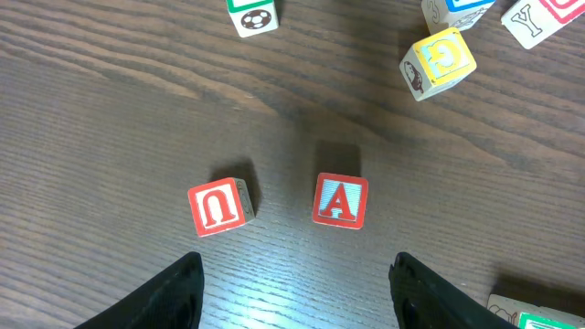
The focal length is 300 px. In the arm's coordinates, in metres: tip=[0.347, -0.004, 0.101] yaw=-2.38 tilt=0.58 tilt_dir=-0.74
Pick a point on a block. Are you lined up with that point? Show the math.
Block: at (437, 63)
Going straight down, the gripper lands at: (300, 233)
Offset right in the picture ≈ 0.082 m
Offset up in the picture ≈ 0.105 m
Picture right, in the arm's axes = (cos(yaw), sin(yaw)) = (cos(-2.38), sin(-2.38)) = (-0.724, -0.690)
Picture up, in the arm's axes = (-sin(yaw), cos(yaw)) = (0.690, -0.724)
Move = offset right · picture right + offset up · picture up = 0.082 · (-0.724, -0.690) + 0.105 · (0.690, -0.724) = (0.013, -0.133) m
Goal = tip + move = (0.347, -0.004) + (0.013, -0.133) = (0.360, -0.137) m
Distance to move = √(0.013² + (-0.133)²) = 0.134 m
Lined up (within 0.02 m)? 0.134 ≥ 0.02, so no
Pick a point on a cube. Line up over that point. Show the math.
Cube: at (222, 210)
Going straight down, the gripper lands at: (300, 233)
Offset right in the picture ≈ -0.047 m
Offset up in the picture ≈ 0.016 m
Picture right, in the arm's axes = (cos(yaw), sin(yaw)) = (cos(-2.38), sin(-2.38)) = (-0.724, -0.690)
Picture up, in the arm's axes = (-sin(yaw), cos(yaw)) = (0.690, -0.724)
Move = offset right · picture right + offset up · picture up = -0.047 · (-0.724, -0.690) + 0.016 · (0.690, -0.724) = (0.045, 0.021) m
Goal = tip + move = (0.347, -0.004) + (0.045, 0.021) = (0.392, 0.017) m
Distance to move = √(0.045² + 0.021²) = 0.050 m
Lined up already (within 0.02 m)? 0.050 ≥ 0.02, so no
